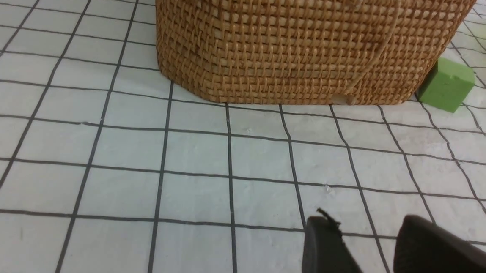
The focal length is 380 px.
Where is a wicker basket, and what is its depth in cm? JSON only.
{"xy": [300, 45], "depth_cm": 30.6}
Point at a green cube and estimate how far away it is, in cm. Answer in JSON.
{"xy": [446, 83], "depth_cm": 36.3}
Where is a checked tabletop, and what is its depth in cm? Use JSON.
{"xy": [122, 189], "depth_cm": 25.3}
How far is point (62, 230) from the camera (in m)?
0.23
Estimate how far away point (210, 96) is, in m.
0.33
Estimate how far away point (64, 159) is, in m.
0.26
